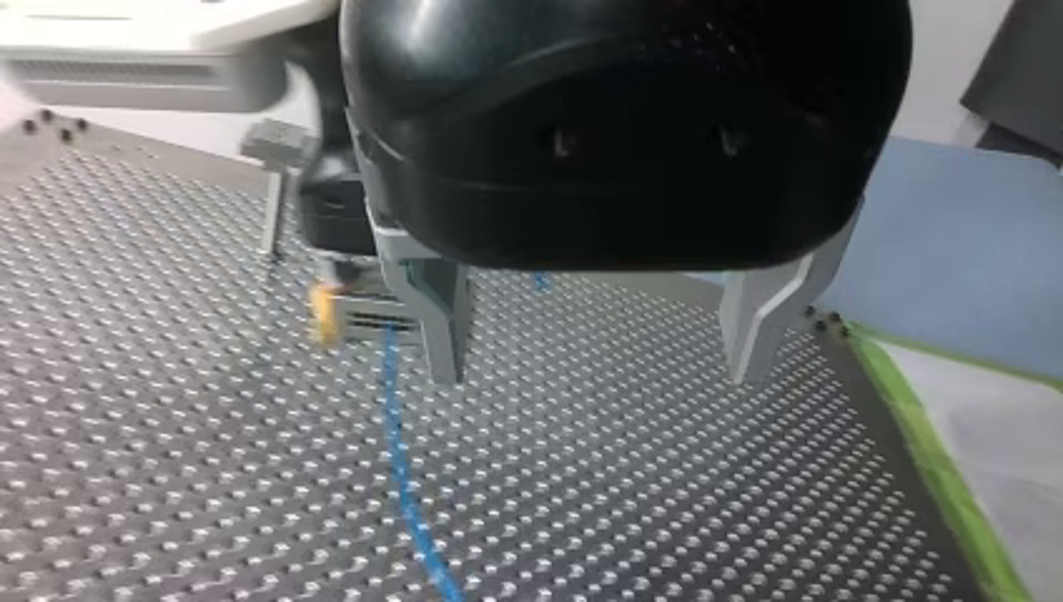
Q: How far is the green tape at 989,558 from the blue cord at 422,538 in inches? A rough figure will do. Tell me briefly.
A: About 16 in.
